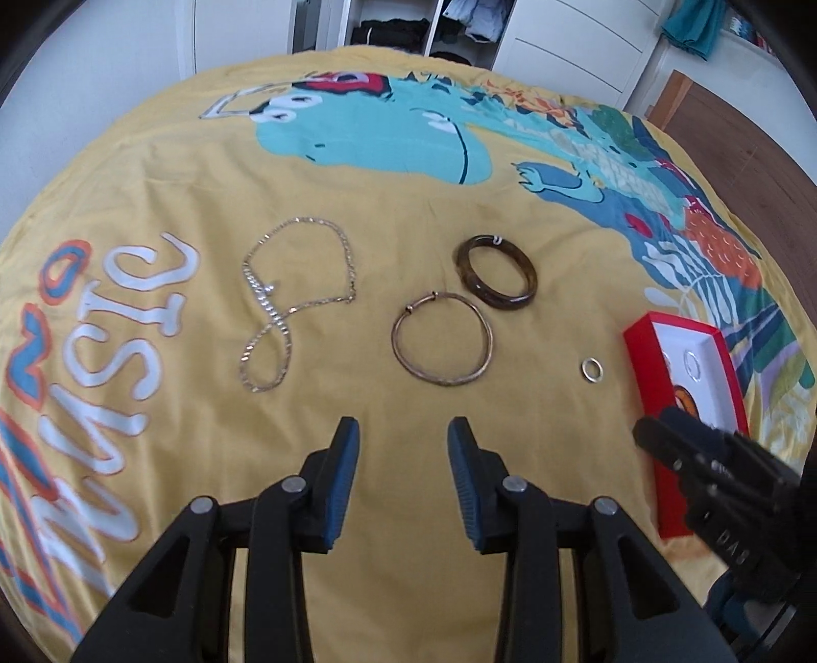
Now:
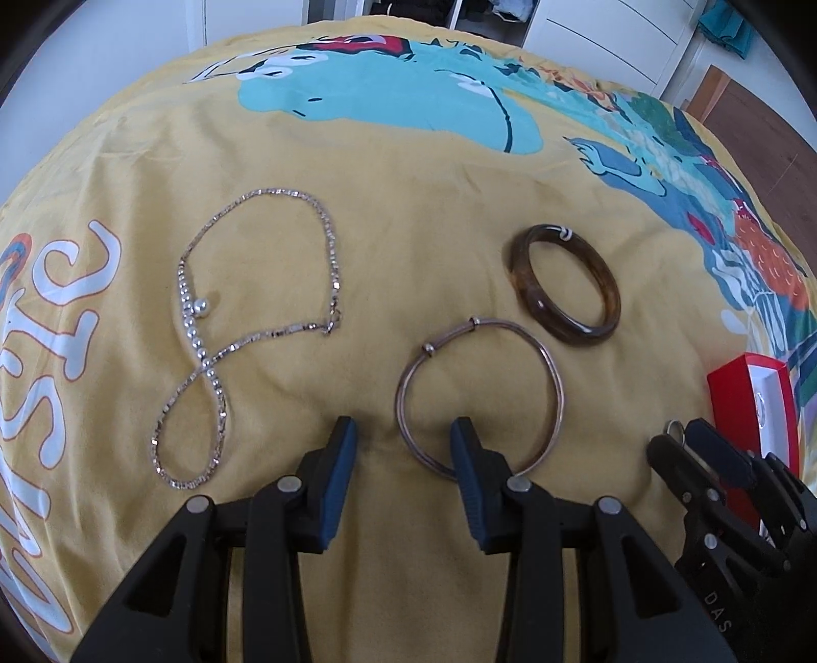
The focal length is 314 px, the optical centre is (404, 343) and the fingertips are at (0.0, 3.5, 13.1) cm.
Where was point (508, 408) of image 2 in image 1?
[459, 339]
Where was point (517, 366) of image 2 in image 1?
[462, 318]
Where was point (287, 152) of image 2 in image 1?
[309, 190]
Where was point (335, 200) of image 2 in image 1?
[347, 225]
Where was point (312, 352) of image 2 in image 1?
[340, 313]
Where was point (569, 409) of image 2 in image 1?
[498, 345]
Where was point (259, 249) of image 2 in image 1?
[302, 256]
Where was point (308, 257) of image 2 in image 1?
[334, 260]
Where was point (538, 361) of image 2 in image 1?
[475, 316]
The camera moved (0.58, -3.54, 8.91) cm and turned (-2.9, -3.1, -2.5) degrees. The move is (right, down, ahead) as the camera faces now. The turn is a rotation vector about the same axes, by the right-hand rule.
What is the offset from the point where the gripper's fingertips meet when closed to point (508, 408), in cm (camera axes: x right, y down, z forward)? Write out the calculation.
Match in image 1: (459, 339)
Lens distortion: small
Corrected for the turn = (459, 339) rotated by (2.9, 3.1, 2.5) degrees = (477, 326)
Disparity in y = 326 - 408 = -82 px
Pixels from centre = 326 - 343 = -17 px
Depth = (focal length * move down - pixels from centre * move ahead) / disparity = (314 * (-3.54) - (-17) * 8.91) / (-82) = (-1111.56 - (-151.47)) / (-82) = -960.09 / (-82) = 11.7 cm
Right of the camera ≈ 4.1 cm
Down from the camera ≈ 2.5 cm
From the fingertips = (right, down, depth) - fingertips = (4.1, 2.5, 11.7) - (0.0, 3.5, 13.1) = (4.1, -1.0, -1.4) cm
Between the fingers? maybe
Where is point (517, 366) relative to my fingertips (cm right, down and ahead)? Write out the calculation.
Match in image 1: (462, 318)
Lens distortion: small
Corrected for the turn = (462, 318) rotated by (2.9, 3.1, 2.5) degrees = (482, 305)
Disparity in y = 305 - 366 = -61 px
Pixels from centre = 305 - 343 = -38 px
Depth = (focal length * move down - pixels from centre * move ahead) / disparity = (314 * (-3.54) - (-38) * 8.91) / (-61) = (-1111.56 - (-338.58)) / (-61) = -772.98 / (-61) = 12.7 cm
Right of the camera ≈ 4.7 cm
Down from the camera ≈ 1.0 cm
From the fingertips = (right, down, depth) - fingertips = (4.7, 1.0, 12.7) - (0.0, 3.5, 13.1) = (4.7, -2.5, -0.4) cm
Between the fingers? no
